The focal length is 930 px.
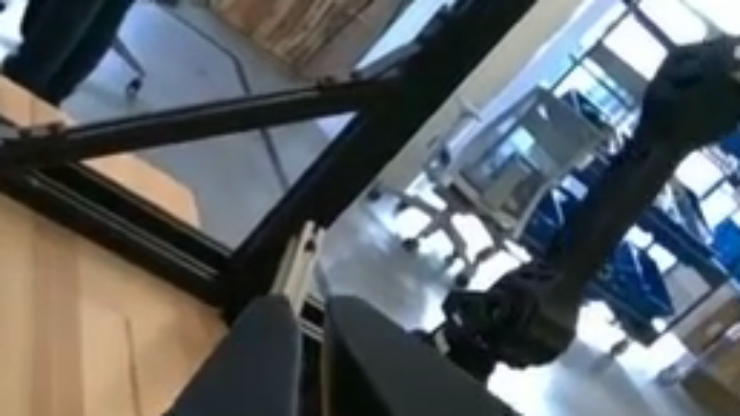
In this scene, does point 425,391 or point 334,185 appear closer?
point 425,391

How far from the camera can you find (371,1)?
15.802 feet

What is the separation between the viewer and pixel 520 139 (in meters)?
4.788

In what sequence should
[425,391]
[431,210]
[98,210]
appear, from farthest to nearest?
[431,210] → [98,210] → [425,391]

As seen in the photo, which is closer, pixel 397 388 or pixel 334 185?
pixel 397 388

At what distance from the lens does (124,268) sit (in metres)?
0.693

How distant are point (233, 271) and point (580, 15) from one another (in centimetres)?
424.9

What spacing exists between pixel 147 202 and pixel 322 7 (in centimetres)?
415.5

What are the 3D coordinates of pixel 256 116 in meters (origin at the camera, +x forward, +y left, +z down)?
(0.664, 0.083, -0.066)

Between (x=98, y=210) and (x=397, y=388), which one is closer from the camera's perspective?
(x=397, y=388)

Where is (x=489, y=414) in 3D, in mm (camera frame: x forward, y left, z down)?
(76, -9, 16)

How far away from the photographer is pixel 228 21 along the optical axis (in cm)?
477.5

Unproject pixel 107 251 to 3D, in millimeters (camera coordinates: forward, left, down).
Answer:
(697, 202, 33)

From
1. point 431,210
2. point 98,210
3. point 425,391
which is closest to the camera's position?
point 425,391

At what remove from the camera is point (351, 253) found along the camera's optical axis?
3.839 metres

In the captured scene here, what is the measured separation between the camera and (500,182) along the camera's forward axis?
189.96 inches

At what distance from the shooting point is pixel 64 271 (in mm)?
631

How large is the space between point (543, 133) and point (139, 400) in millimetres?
4340

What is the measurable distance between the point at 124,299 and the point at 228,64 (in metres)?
3.852

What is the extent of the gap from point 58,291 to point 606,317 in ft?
15.653

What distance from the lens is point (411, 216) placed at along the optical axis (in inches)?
187.33

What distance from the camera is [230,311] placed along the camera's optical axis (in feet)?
2.459

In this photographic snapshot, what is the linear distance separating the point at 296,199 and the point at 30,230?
0.206 m
